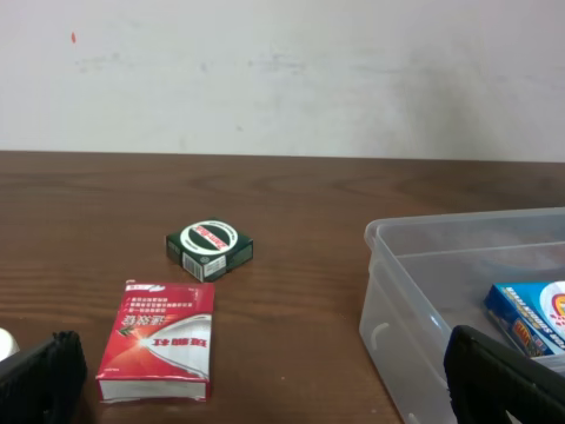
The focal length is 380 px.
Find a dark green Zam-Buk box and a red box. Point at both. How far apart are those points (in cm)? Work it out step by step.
Dark green Zam-Buk box: at (207, 247), depth ≈ 36.2 cm
Red box: at (154, 363), depth ≈ 24.8 cm
Gap across the image ≈ 6.8 cm
Depth gap = 36.2 − 24.8 = 11.4 cm
Straight-line distance = √(gap across the image² + depth gap²) = √(6.8² + 11.4²) = 13.3 cm
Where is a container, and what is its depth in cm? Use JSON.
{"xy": [443, 254], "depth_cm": 31.0}
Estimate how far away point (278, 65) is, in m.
0.55
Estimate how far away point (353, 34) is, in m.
0.54
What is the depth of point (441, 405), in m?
0.21
